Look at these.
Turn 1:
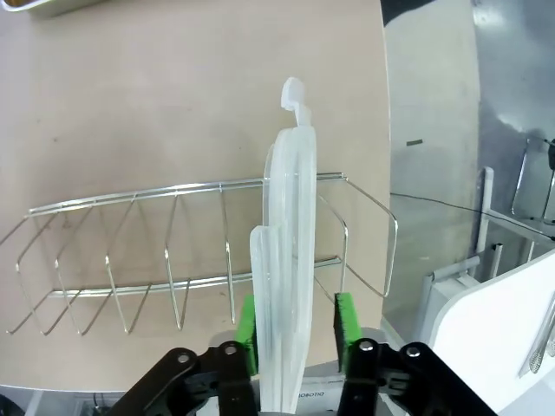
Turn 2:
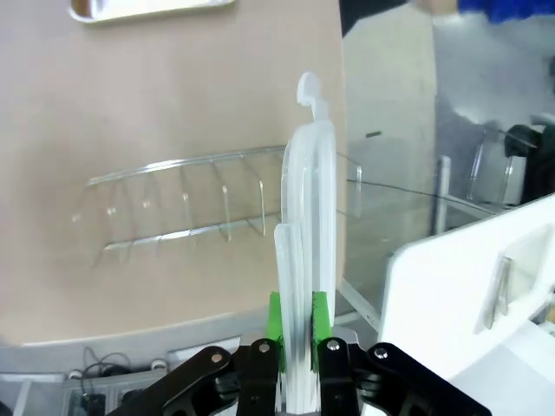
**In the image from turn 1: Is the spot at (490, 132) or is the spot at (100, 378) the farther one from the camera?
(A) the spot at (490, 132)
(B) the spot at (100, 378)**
(A) the spot at (490, 132)

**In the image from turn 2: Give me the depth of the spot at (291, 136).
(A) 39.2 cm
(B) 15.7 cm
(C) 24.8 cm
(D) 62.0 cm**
(A) 39.2 cm

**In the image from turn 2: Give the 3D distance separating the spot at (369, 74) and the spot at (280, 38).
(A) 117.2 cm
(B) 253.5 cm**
(A) 117.2 cm

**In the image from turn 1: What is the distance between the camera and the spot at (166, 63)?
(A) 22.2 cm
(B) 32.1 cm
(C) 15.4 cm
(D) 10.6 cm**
(A) 22.2 cm

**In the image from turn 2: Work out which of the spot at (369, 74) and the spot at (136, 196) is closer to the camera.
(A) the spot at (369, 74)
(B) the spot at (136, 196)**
(B) the spot at (136, 196)

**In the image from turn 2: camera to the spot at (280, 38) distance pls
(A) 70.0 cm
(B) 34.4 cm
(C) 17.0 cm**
(B) 34.4 cm

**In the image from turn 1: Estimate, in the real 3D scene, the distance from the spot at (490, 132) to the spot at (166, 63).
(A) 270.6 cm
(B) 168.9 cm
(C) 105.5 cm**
(B) 168.9 cm

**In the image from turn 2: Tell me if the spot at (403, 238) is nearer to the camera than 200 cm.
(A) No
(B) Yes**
(B) Yes

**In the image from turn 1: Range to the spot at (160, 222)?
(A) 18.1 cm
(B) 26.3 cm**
(B) 26.3 cm

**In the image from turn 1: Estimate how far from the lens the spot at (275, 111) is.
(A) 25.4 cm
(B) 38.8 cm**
(A) 25.4 cm

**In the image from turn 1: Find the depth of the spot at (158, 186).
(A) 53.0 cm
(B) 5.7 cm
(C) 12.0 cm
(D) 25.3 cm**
(D) 25.3 cm

